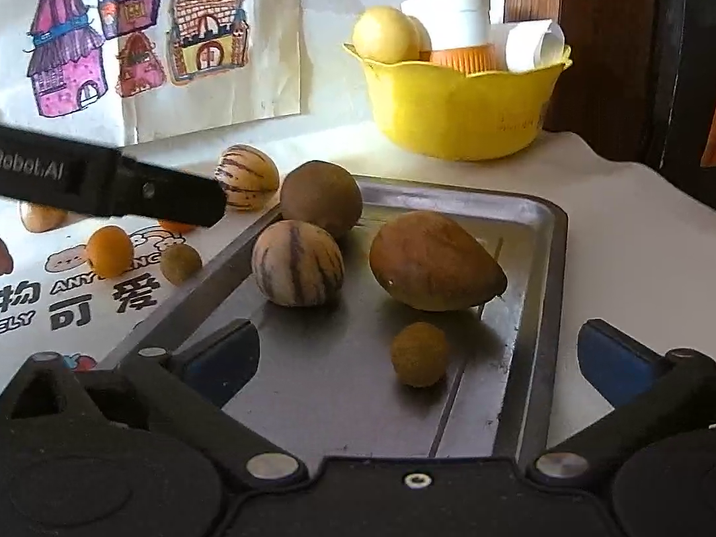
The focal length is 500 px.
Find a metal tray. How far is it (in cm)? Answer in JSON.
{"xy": [322, 395], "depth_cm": 21.1}
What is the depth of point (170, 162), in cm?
43.9
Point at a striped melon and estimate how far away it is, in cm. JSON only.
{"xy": [297, 263], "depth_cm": 25.1}
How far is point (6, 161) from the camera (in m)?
0.100
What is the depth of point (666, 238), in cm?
33.6
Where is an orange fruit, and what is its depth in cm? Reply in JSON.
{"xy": [109, 248], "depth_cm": 27.0}
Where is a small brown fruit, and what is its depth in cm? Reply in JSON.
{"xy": [418, 350], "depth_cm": 21.0}
